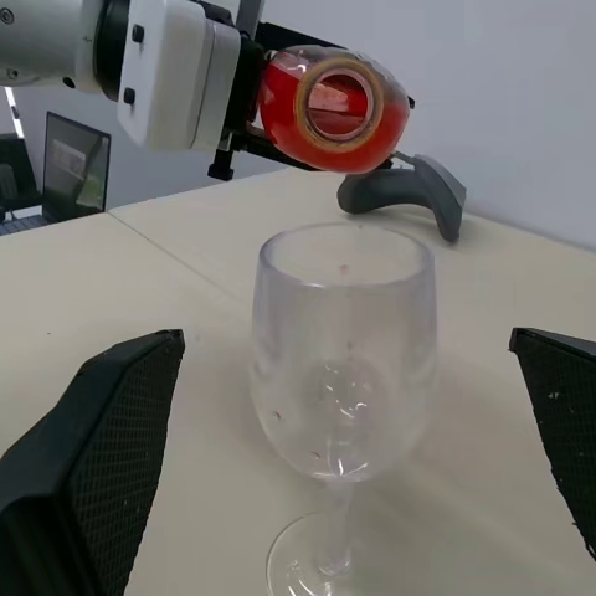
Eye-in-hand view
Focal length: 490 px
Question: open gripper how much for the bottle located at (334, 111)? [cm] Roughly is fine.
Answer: Best guess: 6 cm.

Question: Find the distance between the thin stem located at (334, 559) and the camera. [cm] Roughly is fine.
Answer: About 25 cm from the camera.

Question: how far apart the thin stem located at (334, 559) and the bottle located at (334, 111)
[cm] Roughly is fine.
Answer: 21 cm

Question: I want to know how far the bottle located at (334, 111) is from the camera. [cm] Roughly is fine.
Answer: The bottle located at (334, 111) sits about 18 cm away.

